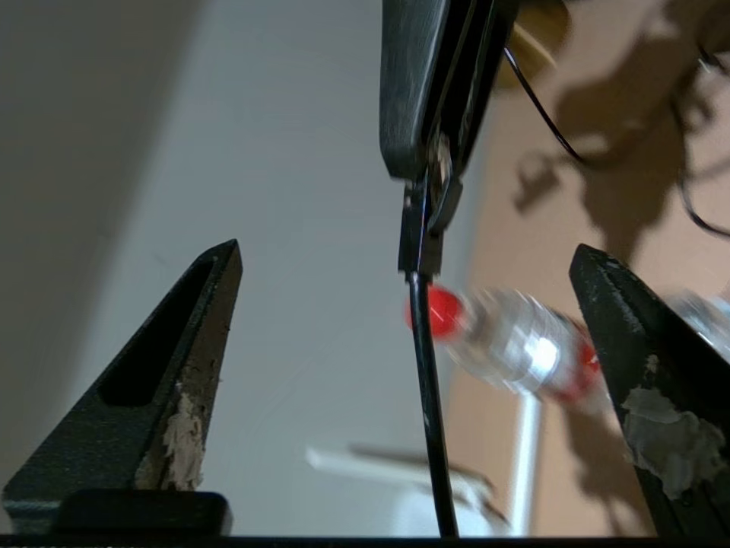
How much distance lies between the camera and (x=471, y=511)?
0.477 m

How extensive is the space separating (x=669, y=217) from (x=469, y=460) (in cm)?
31.8

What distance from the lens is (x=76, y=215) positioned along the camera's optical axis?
1.227 feet

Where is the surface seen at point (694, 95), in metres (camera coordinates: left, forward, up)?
(-0.297, 0.445, 0.161)

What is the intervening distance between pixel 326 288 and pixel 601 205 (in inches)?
11.35

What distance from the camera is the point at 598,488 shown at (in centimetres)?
41.1

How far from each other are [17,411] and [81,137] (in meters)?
0.208

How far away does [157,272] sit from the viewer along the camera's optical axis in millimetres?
403

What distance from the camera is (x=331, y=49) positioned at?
0.535m

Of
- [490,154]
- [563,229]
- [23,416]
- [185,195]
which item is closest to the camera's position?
[23,416]

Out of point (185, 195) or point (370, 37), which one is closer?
point (185, 195)

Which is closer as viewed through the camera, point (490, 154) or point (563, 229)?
point (563, 229)

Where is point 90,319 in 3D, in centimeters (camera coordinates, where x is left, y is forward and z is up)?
(20.9, 37.1, -3.4)

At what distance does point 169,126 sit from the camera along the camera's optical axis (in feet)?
1.389

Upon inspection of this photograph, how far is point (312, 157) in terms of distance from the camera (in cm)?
50.2

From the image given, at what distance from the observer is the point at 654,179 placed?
0.455 meters

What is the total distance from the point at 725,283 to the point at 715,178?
0.092 meters

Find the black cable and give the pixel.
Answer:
(429, 381)
